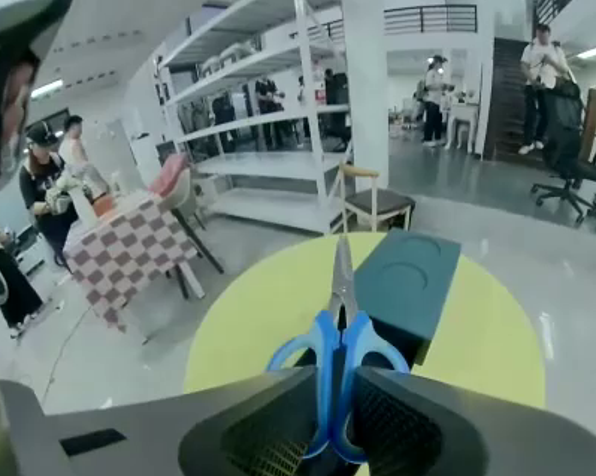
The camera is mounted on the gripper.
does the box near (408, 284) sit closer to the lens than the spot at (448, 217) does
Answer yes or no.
Yes.
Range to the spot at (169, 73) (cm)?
420.5 centimeters.
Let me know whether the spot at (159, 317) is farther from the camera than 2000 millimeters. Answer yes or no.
No.
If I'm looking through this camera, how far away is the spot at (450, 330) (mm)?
275 millimeters.
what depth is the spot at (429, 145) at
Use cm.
322.9 centimeters.
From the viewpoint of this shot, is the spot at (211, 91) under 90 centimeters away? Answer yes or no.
No.
